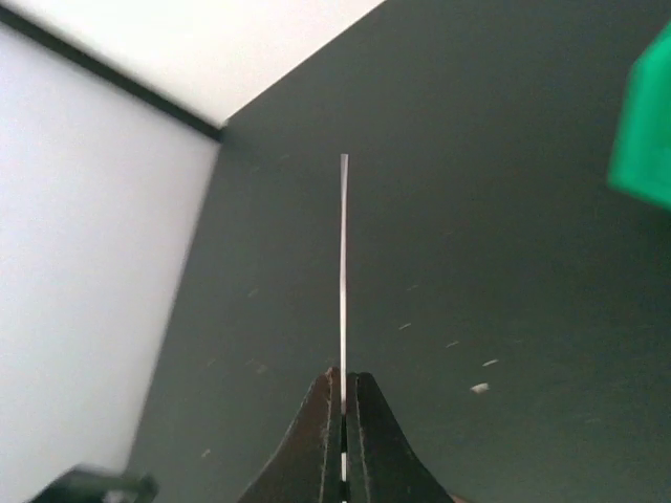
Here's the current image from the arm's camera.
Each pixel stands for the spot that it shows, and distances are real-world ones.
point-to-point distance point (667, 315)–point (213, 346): 50.2 centimetres
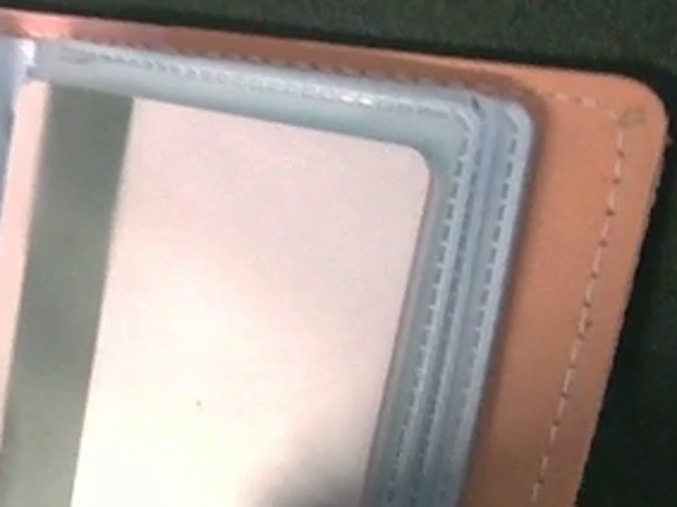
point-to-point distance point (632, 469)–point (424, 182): 3.4 centimetres
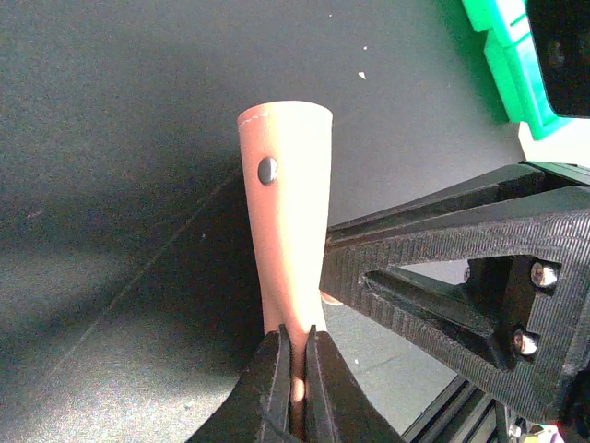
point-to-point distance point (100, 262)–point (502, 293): 13.5 centimetres
